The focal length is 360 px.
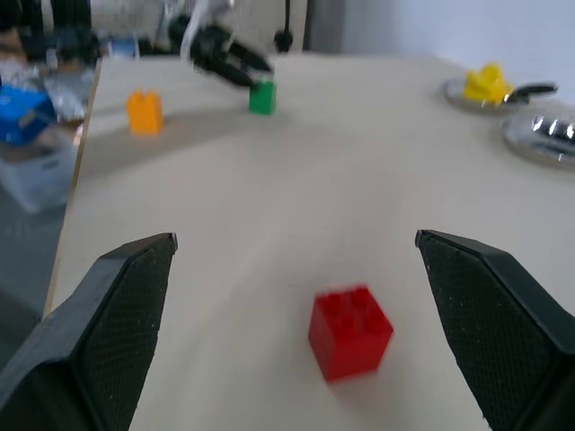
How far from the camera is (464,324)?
0.078 meters

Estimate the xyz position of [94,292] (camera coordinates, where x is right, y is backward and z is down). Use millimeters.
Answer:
(-34, -64, 15)

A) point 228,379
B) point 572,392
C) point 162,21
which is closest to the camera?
point 572,392

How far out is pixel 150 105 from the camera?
1.330ft

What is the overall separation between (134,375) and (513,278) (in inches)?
3.06

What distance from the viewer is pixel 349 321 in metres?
0.177

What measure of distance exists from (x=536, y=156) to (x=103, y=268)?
501 millimetres

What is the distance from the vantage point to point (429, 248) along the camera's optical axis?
9.6cm

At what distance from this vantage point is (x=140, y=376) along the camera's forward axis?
2.97 inches

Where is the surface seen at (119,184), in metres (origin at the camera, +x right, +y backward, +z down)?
(-0.154, -0.334, -0.027)

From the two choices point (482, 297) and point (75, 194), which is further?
point (75, 194)

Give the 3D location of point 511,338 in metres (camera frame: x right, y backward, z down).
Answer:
(0.042, -0.064, 0.023)

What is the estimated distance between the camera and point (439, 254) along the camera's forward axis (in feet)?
0.297

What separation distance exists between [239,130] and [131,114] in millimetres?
127

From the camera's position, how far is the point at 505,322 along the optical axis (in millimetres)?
65

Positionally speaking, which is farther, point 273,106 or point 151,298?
point 273,106

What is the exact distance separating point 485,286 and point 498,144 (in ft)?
1.558

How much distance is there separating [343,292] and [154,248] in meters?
0.129

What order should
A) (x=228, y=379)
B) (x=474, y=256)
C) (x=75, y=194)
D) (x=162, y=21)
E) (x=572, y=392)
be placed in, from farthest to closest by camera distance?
(x=162, y=21) > (x=75, y=194) > (x=228, y=379) > (x=474, y=256) > (x=572, y=392)

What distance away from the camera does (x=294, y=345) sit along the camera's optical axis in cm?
20.6

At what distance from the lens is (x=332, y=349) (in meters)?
0.174

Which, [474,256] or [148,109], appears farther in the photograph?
[148,109]

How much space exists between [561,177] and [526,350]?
433 millimetres
